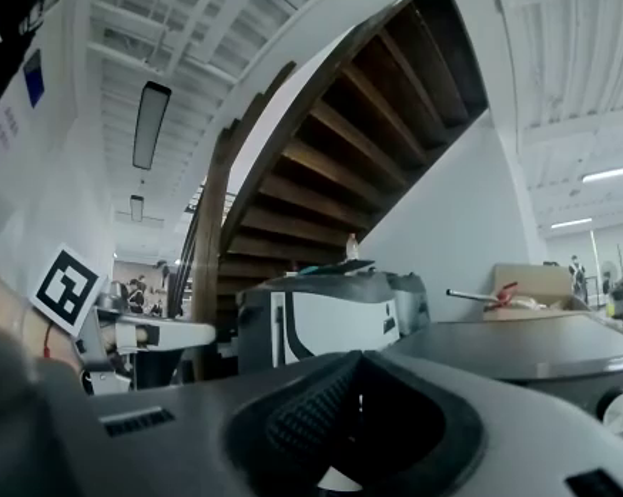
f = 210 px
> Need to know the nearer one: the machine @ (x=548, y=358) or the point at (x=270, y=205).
The machine @ (x=548, y=358)
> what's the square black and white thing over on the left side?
it's a printed marker with a blocky pattern, like a fiducial tag.
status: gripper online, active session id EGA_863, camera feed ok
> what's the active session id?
it's EGA_863
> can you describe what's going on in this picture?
it's a wide, distorted view of an indoor space with white walls, a white ceiling and long hanging lights. a dark wooden staircase curves up through the middle, with a bulky grey and white case or machine below it. there's a black and white square marker on the left and an open cardboard box on the right.
